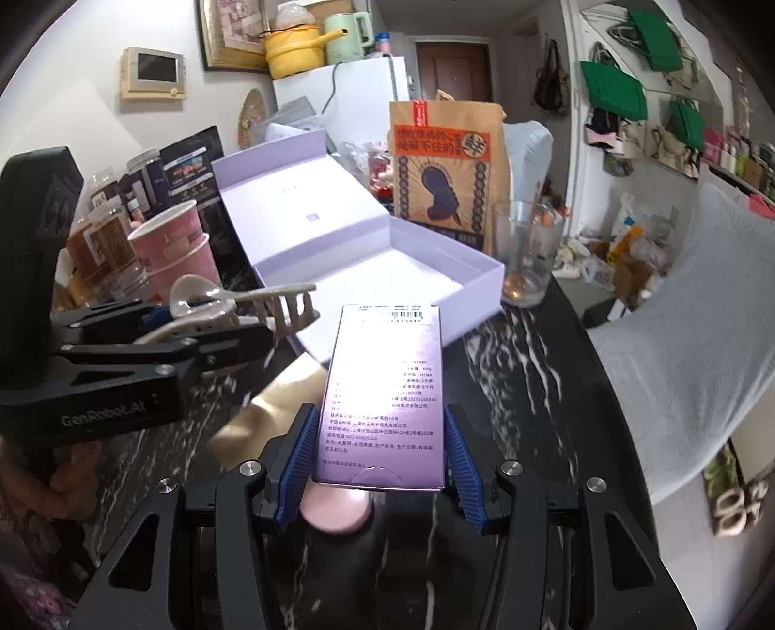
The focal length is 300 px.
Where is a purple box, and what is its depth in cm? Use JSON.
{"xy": [380, 438], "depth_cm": 10.9}
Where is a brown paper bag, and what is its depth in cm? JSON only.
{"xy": [450, 163], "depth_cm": 34.0}
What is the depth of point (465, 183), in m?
0.346
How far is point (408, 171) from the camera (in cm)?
38.1
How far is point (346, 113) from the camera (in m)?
0.894
